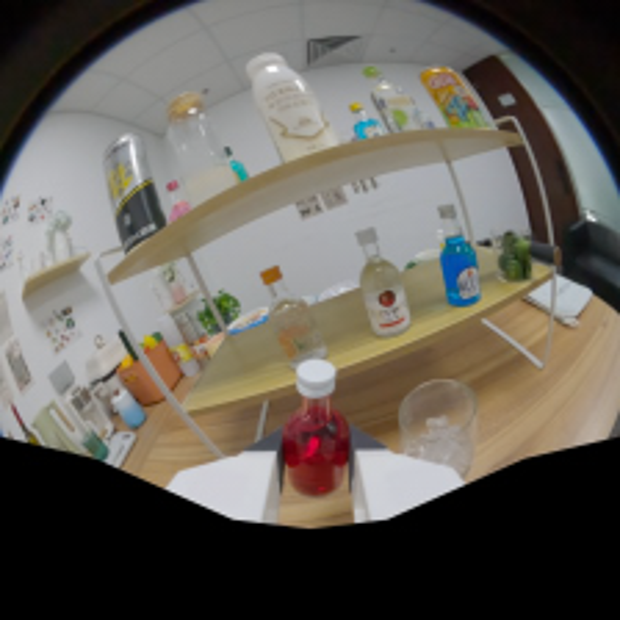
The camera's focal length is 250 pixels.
From the camera, pixel (222, 278) is more distant than pixel (388, 139) by 187 cm.
The actual distance between pixel (228, 391) and pixel (137, 327) is close to 112 cm.
Comparing how far pixel (184, 463) and pixel (217, 422) are from the camera, the nearer is pixel (184, 463).
Straight-line distance, pixel (308, 466) to pixel (388, 139): 21 cm.
The distance from pixel (222, 278) to pixel (184, 463) is 184 cm.
The z-distance from the camera to pixel (228, 391) is 24 cm.
The estimated depth of pixel (308, 466) from the camera is 10 cm.
Pixel (137, 327) has a depth from the camera of 101 cm.
